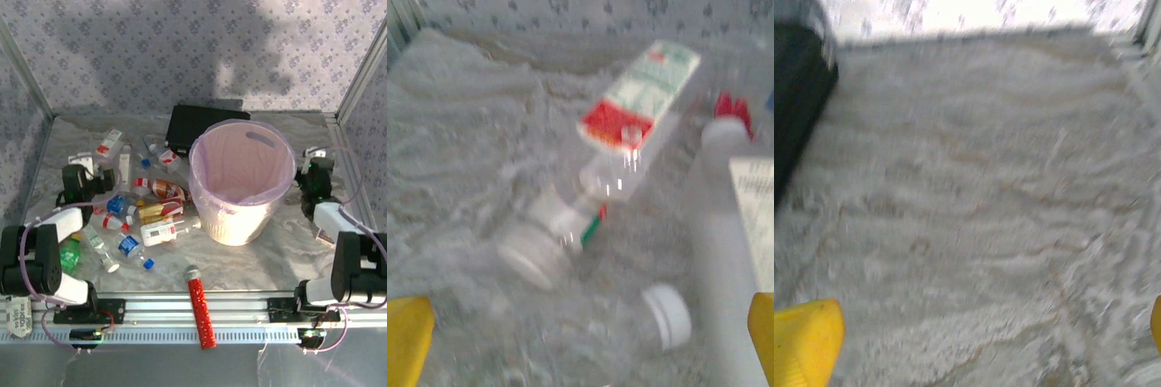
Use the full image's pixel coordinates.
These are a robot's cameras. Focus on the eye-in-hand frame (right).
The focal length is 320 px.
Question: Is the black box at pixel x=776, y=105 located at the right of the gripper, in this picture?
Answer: No

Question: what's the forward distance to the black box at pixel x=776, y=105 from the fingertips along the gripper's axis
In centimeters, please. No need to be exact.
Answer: 18

